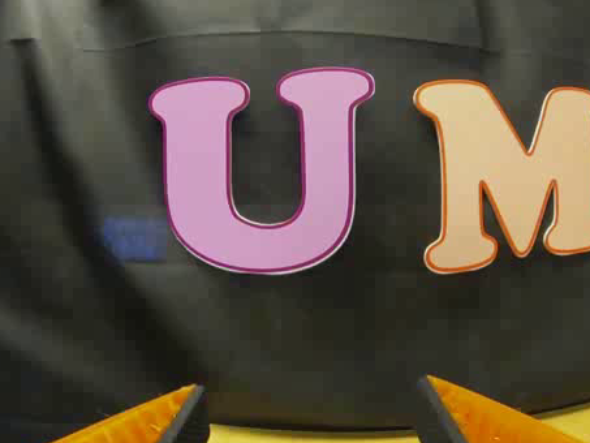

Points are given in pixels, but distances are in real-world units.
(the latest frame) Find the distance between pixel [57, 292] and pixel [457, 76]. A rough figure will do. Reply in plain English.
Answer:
My estimate is 76 cm.
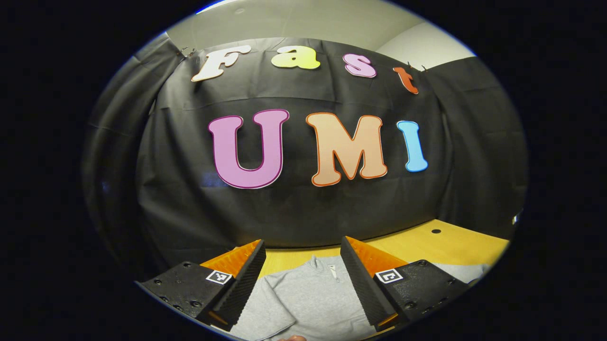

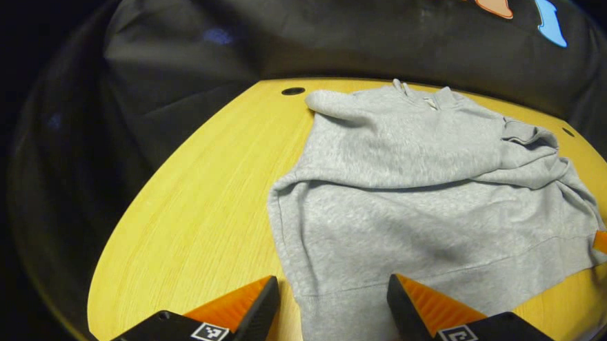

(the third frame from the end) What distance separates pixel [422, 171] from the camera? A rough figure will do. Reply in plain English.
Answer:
Somewhere near 58 cm.
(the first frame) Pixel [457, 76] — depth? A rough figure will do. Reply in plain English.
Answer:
Looks like 59 cm.
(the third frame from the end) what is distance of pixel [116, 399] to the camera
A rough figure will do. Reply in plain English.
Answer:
Depth: 60 cm.
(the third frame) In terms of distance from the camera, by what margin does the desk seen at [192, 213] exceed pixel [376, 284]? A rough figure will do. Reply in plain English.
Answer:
The gap is 10 cm.
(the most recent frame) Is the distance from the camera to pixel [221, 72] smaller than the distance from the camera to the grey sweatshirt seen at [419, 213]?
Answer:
no
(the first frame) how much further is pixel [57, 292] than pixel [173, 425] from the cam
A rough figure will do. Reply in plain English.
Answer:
49 cm farther.
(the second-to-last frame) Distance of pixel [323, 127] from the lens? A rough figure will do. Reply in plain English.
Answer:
I'd say 57 cm.
